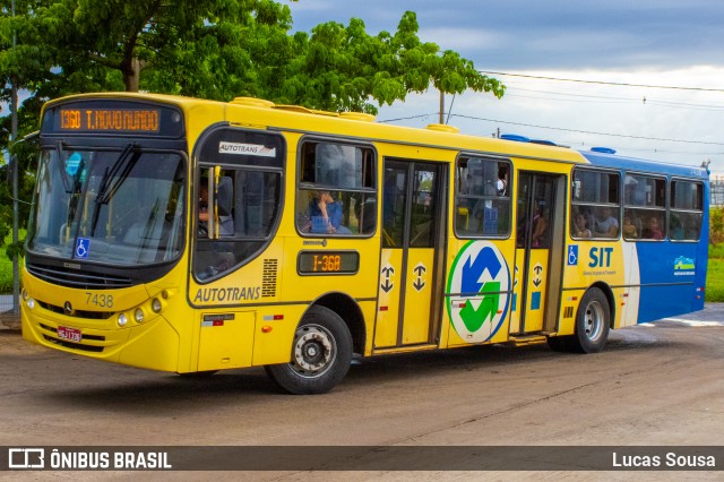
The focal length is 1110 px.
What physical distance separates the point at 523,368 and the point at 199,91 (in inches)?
276

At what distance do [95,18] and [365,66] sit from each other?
704cm

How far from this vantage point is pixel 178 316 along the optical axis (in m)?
10.1

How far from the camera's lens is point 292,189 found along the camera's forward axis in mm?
11273

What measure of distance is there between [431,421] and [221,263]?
2472 millimetres

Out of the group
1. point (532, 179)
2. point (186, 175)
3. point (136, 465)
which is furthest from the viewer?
point (532, 179)

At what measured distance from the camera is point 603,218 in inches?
650

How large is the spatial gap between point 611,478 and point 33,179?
12.0 metres

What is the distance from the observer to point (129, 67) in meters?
17.6

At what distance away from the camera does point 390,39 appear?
24.0 metres

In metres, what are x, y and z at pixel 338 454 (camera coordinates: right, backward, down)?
(-0.18, -8.62, 1.66)

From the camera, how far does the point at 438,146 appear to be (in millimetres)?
13164

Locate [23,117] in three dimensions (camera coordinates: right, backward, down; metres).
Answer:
(-5.56, -18.22, -2.03)

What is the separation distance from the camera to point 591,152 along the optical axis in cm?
1650

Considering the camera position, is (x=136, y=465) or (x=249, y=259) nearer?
(x=136, y=465)

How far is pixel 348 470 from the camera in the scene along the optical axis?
8062mm

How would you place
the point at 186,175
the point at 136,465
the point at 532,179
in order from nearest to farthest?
the point at 136,465
the point at 186,175
the point at 532,179

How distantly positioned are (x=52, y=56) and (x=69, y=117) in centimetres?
628

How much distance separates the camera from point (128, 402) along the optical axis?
36.1 ft

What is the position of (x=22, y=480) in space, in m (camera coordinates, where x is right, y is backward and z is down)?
(-2.28, -7.45, 1.60)

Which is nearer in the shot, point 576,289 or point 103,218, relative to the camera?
point 103,218

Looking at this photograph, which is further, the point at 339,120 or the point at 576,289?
the point at 576,289

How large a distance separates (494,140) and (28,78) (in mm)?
7522
